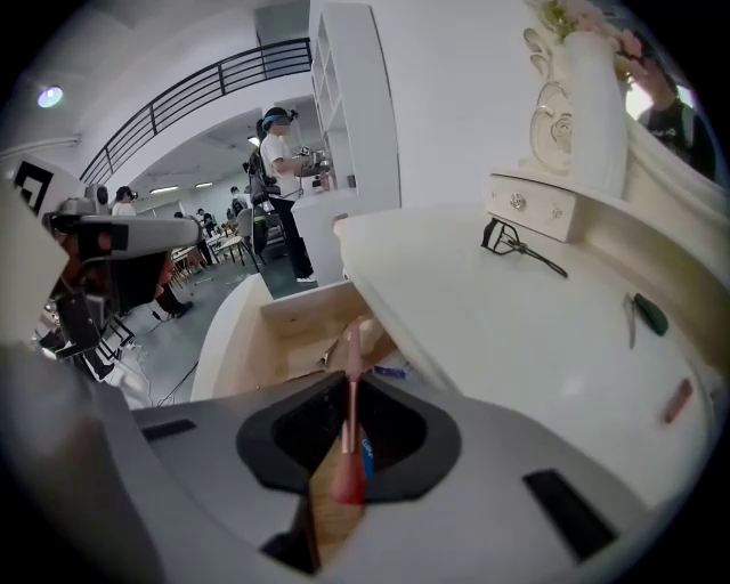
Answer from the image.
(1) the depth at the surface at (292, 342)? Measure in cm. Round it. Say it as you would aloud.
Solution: Twenty-eight centimetres.
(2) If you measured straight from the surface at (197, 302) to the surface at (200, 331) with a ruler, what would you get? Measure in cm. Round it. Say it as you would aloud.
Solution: Seventy-three centimetres.
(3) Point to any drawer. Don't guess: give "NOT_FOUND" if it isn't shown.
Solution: (274, 332)
